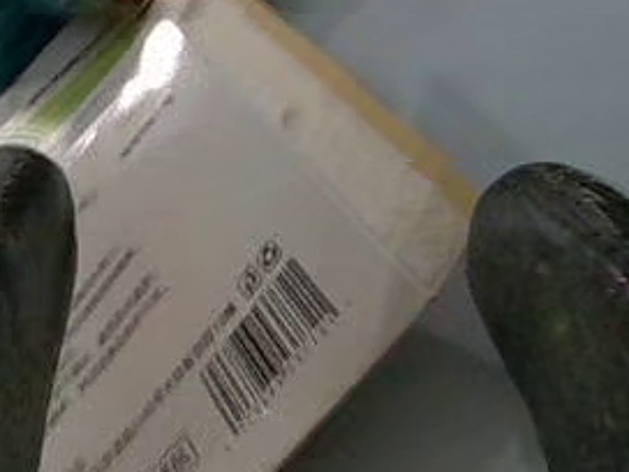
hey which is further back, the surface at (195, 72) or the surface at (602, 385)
the surface at (195, 72)
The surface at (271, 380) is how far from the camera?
~12.5cm
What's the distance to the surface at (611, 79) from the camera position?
~12.2cm
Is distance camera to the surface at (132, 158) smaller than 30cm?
yes
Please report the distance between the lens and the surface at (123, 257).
~15.9cm
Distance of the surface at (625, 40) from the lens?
~12.5cm
